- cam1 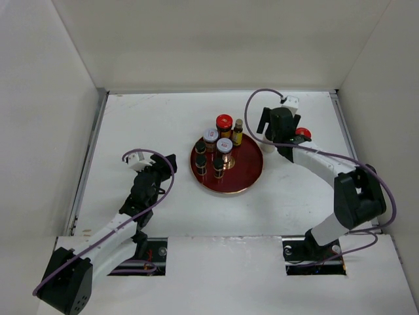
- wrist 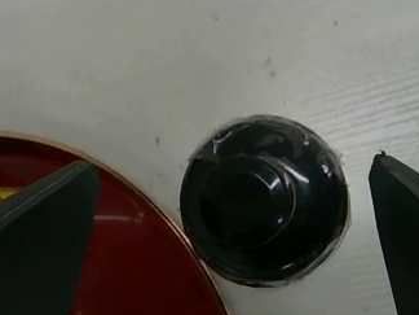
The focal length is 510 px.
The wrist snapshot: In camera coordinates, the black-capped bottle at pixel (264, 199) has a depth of 13.7 cm.
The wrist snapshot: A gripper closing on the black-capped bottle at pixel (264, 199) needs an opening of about 5.7 cm.
